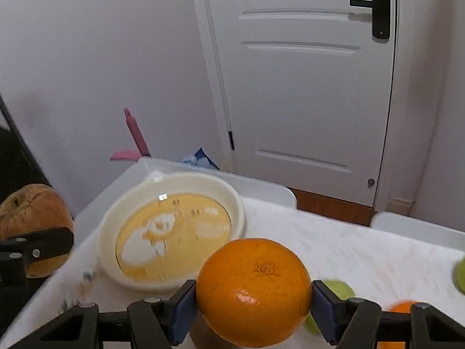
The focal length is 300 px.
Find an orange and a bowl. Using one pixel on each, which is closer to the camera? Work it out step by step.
Orange: pixel (254, 292), depth ≈ 11.6 cm
Bowl: pixel (168, 232), depth ≈ 39.6 cm
Comparison: 11.6 < 39.6
Closer: orange
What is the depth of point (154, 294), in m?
0.334
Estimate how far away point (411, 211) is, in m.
1.286
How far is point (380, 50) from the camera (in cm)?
89.6
